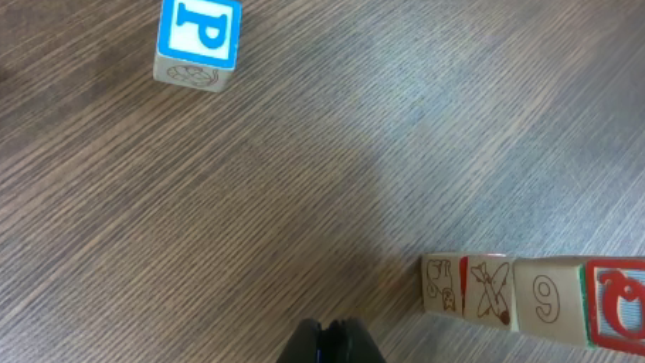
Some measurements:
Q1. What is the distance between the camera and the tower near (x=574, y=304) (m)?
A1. 0.160m.

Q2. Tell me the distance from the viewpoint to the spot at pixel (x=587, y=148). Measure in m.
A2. 0.301m.

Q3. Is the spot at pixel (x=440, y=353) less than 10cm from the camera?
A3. No.

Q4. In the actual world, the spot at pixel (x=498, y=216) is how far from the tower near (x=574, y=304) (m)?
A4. 0.108m.

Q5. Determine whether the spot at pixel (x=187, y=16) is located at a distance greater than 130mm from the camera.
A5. Yes.

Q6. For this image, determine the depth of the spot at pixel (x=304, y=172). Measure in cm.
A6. 22.1cm.

